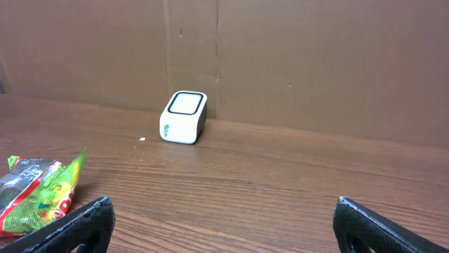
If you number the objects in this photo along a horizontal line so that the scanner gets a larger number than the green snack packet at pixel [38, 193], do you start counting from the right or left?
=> Left.
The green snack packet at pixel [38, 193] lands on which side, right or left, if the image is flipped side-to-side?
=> Right.
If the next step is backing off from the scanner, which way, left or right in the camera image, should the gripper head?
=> Right.
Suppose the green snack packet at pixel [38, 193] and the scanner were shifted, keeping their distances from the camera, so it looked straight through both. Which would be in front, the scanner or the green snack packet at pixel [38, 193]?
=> The green snack packet.
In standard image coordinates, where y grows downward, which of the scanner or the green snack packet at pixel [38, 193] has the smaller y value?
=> The scanner.
